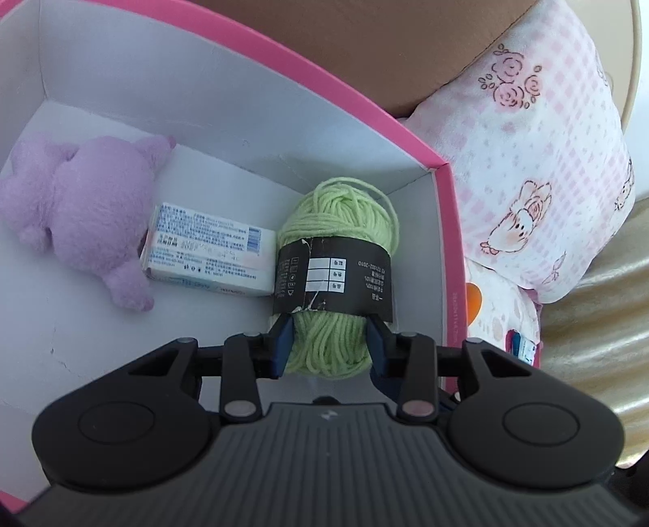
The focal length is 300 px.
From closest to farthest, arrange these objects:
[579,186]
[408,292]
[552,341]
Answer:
[408,292] → [579,186] → [552,341]

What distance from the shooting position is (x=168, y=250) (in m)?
0.15

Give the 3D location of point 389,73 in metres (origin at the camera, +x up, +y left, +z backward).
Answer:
(0.196, -0.067, -0.288)

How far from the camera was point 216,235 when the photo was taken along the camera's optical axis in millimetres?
170

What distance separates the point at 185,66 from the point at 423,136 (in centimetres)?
24.6

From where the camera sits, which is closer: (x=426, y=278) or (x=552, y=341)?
(x=426, y=278)

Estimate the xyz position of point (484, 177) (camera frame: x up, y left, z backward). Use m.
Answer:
(0.082, -0.171, -0.294)

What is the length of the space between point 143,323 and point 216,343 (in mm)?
47

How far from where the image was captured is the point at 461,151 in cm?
27.9

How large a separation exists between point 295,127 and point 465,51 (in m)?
0.24

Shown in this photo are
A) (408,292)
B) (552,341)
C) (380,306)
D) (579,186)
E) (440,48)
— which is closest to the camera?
(380,306)

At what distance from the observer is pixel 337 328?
145mm

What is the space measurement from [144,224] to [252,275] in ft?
0.23

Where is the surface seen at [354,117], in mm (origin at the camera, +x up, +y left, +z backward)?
(77, -15, -161)

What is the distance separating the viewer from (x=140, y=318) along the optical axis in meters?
0.14

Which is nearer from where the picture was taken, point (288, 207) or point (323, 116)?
point (323, 116)

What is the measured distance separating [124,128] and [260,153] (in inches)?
3.80

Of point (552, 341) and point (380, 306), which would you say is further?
point (552, 341)

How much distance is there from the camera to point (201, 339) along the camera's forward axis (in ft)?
0.54

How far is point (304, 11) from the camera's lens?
20.0 centimetres

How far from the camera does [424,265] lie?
0.19 meters

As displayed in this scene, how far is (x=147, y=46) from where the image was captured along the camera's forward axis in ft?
0.34

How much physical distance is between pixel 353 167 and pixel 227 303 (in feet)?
0.41
